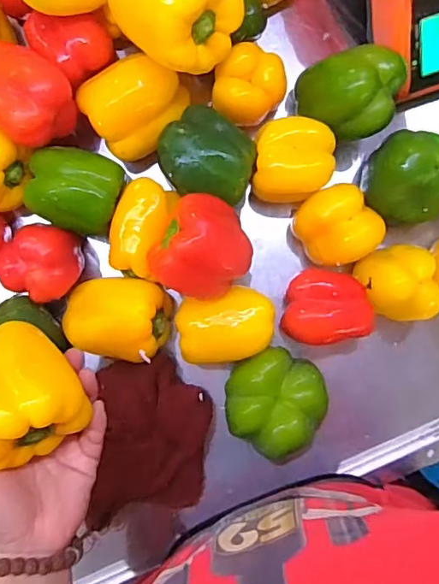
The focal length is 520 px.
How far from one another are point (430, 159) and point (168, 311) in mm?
277

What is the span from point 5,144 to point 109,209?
0.11m

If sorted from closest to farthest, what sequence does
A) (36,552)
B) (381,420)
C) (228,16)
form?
(36,552)
(228,16)
(381,420)

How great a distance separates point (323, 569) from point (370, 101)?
36.3cm

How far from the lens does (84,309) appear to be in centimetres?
48.7

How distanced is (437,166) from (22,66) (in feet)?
1.22

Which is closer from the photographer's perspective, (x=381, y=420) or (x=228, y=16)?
(x=228, y=16)

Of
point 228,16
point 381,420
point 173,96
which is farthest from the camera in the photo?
point 381,420

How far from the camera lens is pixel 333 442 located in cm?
55.7

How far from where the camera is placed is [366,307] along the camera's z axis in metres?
0.48

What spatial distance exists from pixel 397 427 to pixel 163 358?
9.97 inches

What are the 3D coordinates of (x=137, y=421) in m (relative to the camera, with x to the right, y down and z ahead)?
(-0.077, 0.117, 0.487)

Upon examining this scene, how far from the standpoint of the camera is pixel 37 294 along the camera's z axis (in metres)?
0.47

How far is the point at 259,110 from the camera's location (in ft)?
1.58

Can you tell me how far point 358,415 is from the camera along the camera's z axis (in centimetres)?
56.2

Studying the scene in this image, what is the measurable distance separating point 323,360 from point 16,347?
34.0 cm

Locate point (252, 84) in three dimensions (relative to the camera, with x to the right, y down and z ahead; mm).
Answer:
(31, -199, 477)

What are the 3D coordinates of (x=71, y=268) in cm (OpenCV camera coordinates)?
(-14.2, -2.4, 48.8)

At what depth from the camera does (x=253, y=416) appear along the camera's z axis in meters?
0.47

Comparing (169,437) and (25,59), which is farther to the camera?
(169,437)

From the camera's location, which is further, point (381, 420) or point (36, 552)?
point (381, 420)

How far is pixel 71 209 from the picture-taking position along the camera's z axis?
1.517 feet

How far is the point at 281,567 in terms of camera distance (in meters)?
0.29
